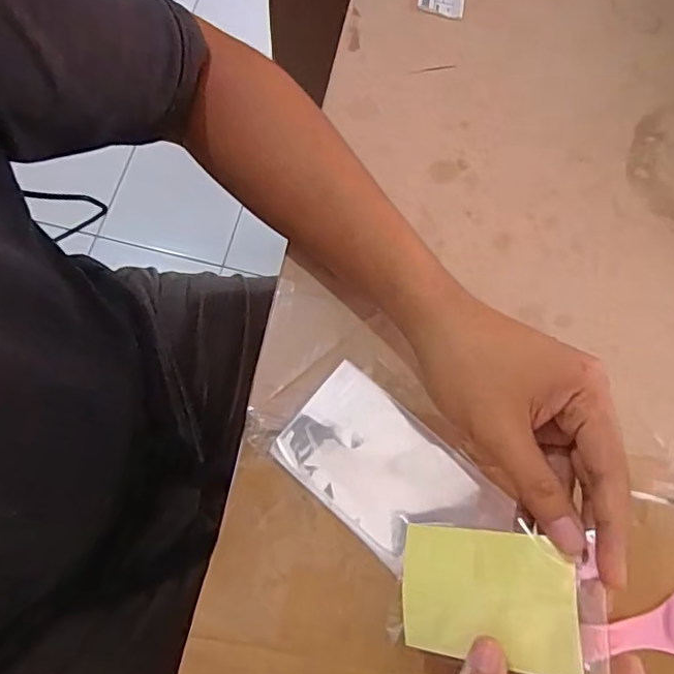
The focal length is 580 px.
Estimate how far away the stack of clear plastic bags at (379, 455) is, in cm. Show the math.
Edges: (332, 373), (512, 530)
True size ~ 14.7 cm
Size in pixels = sqrt((512 - 332)**2 + (530 - 373)**2) = 239 px
Depth = focal length * true size / size in pixels = 580 * 14.7 / 239 = 35.7 cm
